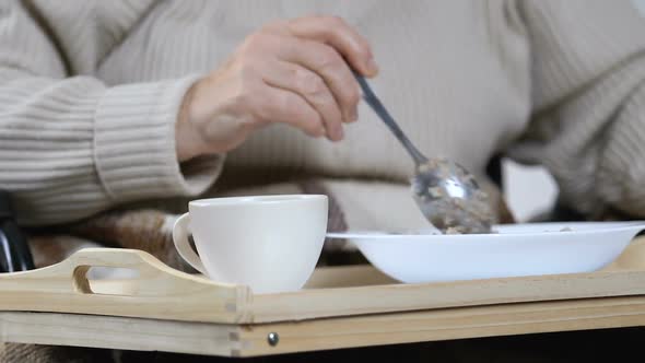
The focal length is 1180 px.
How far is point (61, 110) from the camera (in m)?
0.97
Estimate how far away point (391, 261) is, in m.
0.77
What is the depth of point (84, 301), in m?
0.70
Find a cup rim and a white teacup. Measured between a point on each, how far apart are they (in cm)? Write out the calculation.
Cup rim: pixel (256, 200), depth ≈ 73.0 cm
White teacup: pixel (255, 239), depth ≈ 70.2 cm
Gap across the image ≈ 2.3 cm
Depth gap = 73.0 − 70.2 = 2.8 cm
Straight-line distance = √(gap across the image² + depth gap²) = √(2.3² + 2.8²) = 3.6 cm
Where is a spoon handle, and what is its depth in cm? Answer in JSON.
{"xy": [388, 120], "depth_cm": 96.6}
